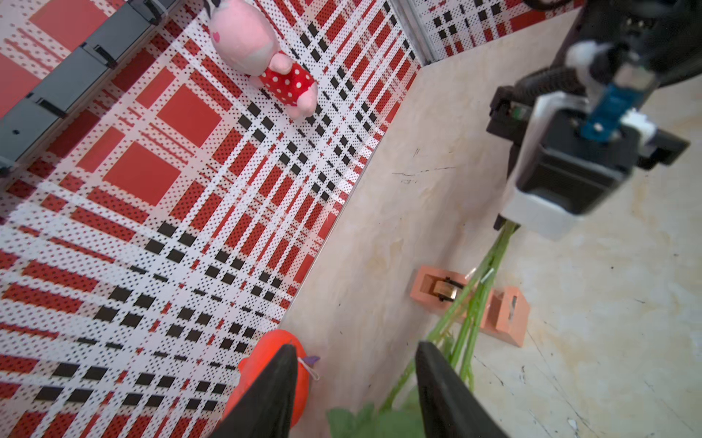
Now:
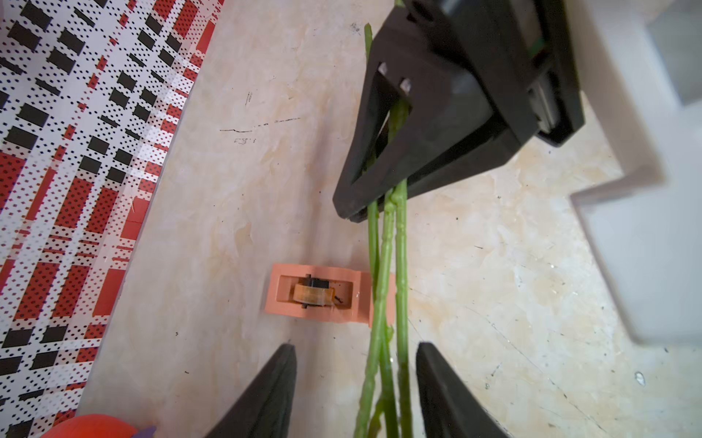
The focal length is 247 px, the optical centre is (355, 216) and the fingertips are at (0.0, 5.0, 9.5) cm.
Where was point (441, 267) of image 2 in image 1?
[585, 310]
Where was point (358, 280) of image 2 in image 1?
[490, 294]
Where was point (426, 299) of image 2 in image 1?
[561, 335]
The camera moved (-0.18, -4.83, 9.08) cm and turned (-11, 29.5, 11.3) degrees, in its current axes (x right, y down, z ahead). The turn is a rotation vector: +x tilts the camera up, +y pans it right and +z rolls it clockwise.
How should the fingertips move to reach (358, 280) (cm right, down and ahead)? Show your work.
In image 1: (490, 294)
Lens distortion: small
With the camera's turn undone = (490, 294) rotated by (11, -29.5, -11.3) degrees = (356, 225)
Disparity in y = 225 - 280 = -55 px
Pixels from centre = 225 - 216 = 9 px
Depth = (focal length * move down - pixels from centre * move ahead) / disparity = (247 * (-4.83) - 9 * 9.08) / (-55) = (-1193.01 - 81.72) / (-55) = -1274.73 / (-55) = 23.2 cm
Right of the camera: about 0.4 cm
Down from the camera: about 5.6 cm
Offset = (right, down, depth) - fingertips = (0.4, 5.6, 23.2) - (0.0, 5.0, 9.5) = (0.4, 0.6, 13.7) cm
If I closed now, would that point be between the fingertips? no
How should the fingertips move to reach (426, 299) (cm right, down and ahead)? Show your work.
In image 1: (561, 335)
Lens distortion: small
With the camera's turn undone = (561, 335) rotated by (11, -29.5, -11.3) degrees = (405, 241)
Disparity in y = 241 - 299 = -58 px
Pixels from centre = 241 - 216 = 25 px
Depth = (focal length * move down - pixels from centre * move ahead) / disparity = (247 * (-4.83) - 25 * 9.08) / (-58) = (-1193.01 - 227) / (-58) = -1420.01 / (-58) = 24.5 cm
Right of the camera: about 7.0 cm
Down from the camera: about 7.7 cm
Offset = (right, down, depth) - fingertips = (7.0, 7.7, 24.5) - (0.0, 5.0, 9.5) = (7.0, 2.7, 15.0) cm
If I closed now, would that point be between the fingertips? no
